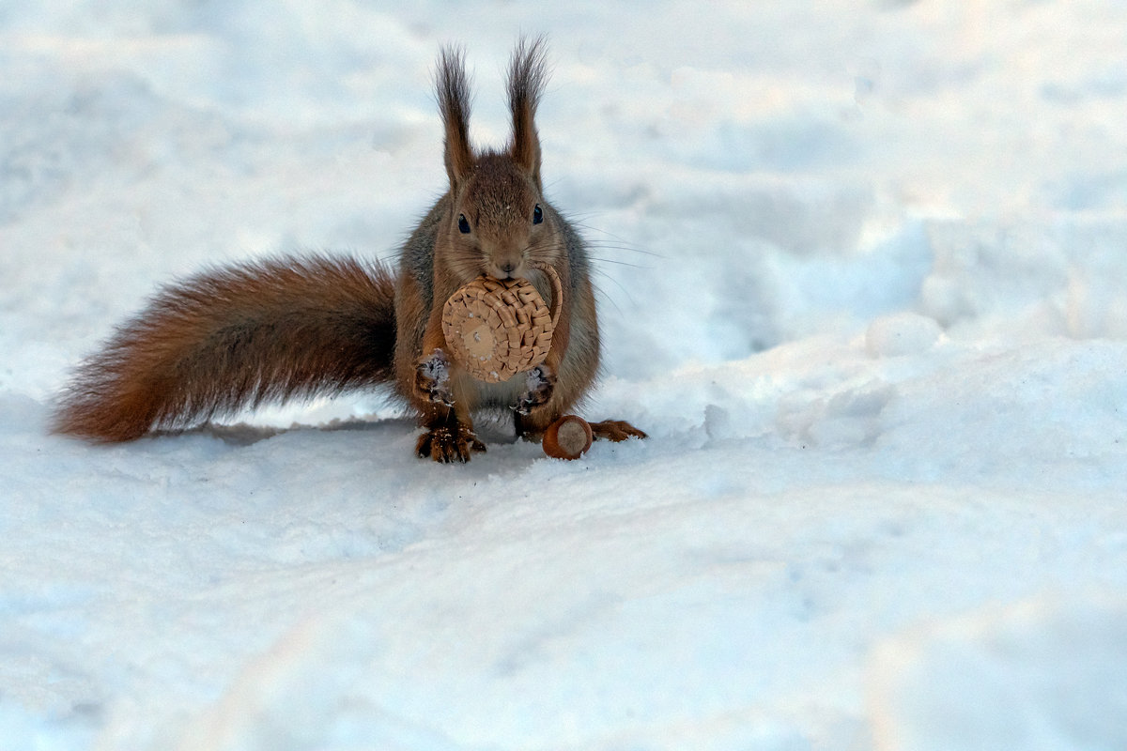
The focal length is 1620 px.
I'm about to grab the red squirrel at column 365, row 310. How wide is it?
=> 8.1in
